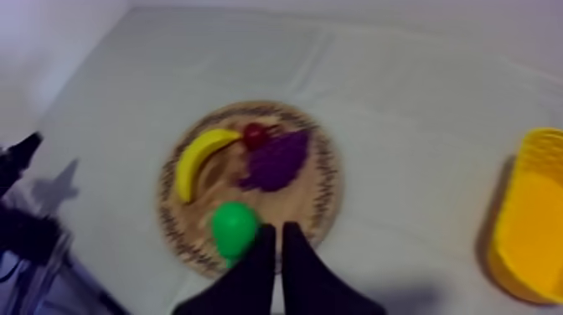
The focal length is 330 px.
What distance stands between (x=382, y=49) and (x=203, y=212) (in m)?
0.427

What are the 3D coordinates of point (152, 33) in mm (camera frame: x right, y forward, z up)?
(-366, 757, 329)

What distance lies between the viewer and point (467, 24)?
0.510m

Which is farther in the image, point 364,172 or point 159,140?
point 159,140

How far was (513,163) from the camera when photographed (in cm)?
41.9

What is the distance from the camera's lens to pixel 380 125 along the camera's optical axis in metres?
0.496

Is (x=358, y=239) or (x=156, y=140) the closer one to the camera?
(x=358, y=239)

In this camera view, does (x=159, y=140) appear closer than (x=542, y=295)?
No

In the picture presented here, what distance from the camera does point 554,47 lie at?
0.435m

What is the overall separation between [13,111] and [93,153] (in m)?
0.385

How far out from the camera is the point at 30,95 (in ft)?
2.290

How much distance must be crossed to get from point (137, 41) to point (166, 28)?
0.289 ft

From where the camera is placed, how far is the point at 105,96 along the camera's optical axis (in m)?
0.682

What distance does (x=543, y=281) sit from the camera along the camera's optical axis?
329 millimetres

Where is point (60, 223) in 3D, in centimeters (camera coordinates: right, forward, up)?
(-47.9, 54.4, -13.4)

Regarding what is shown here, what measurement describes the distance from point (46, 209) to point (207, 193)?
1.390ft

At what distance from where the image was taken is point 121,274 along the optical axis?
1.530 ft
